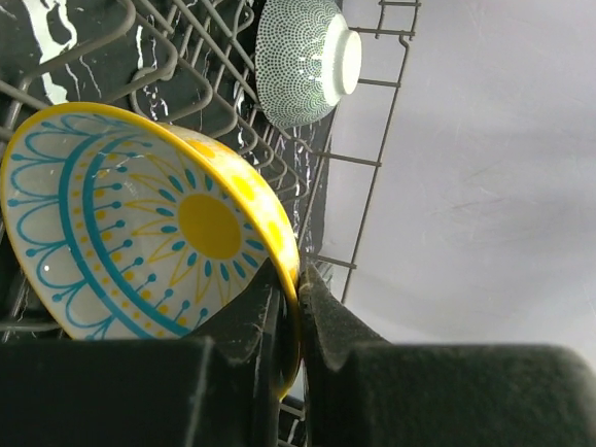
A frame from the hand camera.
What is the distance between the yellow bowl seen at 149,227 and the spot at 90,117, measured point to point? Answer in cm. ~6.3 cm.
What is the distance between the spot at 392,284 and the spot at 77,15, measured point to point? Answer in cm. ~56.4 cm.
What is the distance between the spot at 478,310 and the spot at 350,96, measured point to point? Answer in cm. ~36.7 cm.
